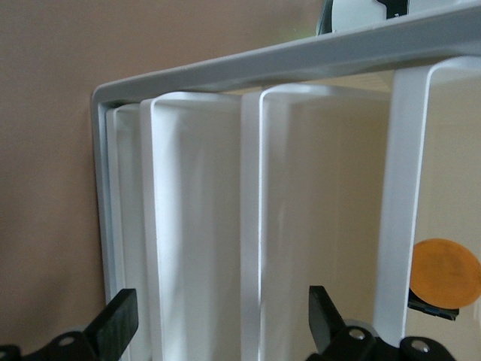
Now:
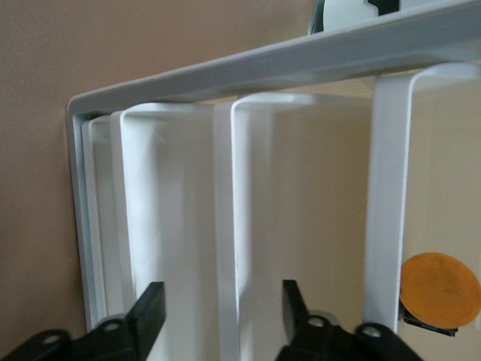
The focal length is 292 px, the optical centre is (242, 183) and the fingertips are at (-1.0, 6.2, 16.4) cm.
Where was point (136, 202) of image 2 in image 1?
[162, 190]
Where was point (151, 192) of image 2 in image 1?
[175, 177]
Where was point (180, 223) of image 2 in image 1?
[201, 208]
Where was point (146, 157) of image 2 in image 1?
[171, 145]
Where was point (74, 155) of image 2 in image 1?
[98, 143]
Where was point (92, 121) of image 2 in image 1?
[116, 109]
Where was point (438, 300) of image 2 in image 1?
[442, 282]
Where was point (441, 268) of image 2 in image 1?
[445, 253]
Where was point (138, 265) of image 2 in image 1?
[163, 253]
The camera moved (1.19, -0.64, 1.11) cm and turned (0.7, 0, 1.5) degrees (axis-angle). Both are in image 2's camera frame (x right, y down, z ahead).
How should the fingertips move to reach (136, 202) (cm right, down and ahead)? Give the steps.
Match in image 1: (162, 190)
Lens distortion: small
With the camera's turn undone = (162, 190) rotated by (-0.7, 0, -1.5) degrees = (162, 196)
Disparity in x = 162 - 136 = 26 px
Pixels from centre = 162 - 242 = -80 px
Depth = (focal length × move right - pixels from centre × move ahead) / disparity = (292 × 1.19 - (-80) × 1.11) / 26 = (347.48 - (-88.8)) / 26 = 436.28 / 26 = 16.8 cm
Right of the camera = (x - centre x) × depth / focal length = (136 - 242) × 16.8 / 292 = -6.1 cm
Down from the camera = (y - centre y) × depth / focal length = (202 - 183) × 16.8 / 292 = 1.1 cm
Offset = (right, down, depth) - fingertips = (-6.1, 1.1, 16.8) - (-1.0, 6.2, 16.4) = (-5.1, -5.1, 0.4) cm
Would closing now pinch that exact spot? no
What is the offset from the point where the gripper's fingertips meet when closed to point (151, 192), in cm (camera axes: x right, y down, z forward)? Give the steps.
Match in image 1: (175, 177)
Lens distortion: small
With the camera's turn undone = (175, 177) rotated by (-0.7, 0, -1.5) degrees = (175, 182)
Disparity in x = 175 - 151 = 24 px
Pixels from centre = 175 - 242 = -67 px
Depth = (focal length × move right - pixels from centre × move ahead) / disparity = (292 × 1.19 - (-67) × 1.11) / 24 = (347.48 - (-74.37)) / 24 = 421.85 / 24 = 17.6 cm
Right of the camera = (x - centre x) × depth / focal length = (151 - 242) × 17.6 / 292 = -5.5 cm
Down from the camera = (y - centre y) × depth / focal length = (192 - 183) × 17.6 / 292 = 0.5 cm
Offset = (right, down, depth) - fingertips = (-5.5, 0.5, 17.6) - (-1.0, 6.2, 16.4) = (-4.5, -5.7, 1.2) cm
Would closing now pinch that exact spot? no
